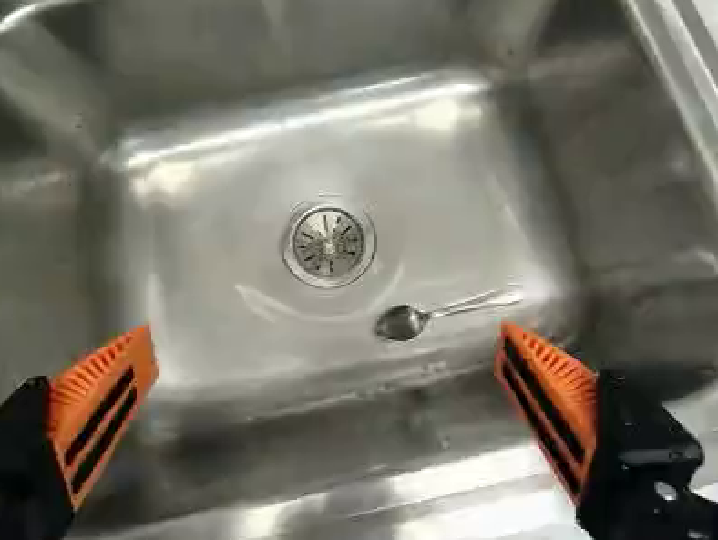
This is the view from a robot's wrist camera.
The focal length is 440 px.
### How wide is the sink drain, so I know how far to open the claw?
10.3 cm

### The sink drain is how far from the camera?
51.6 cm

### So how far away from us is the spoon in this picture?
48.9 cm

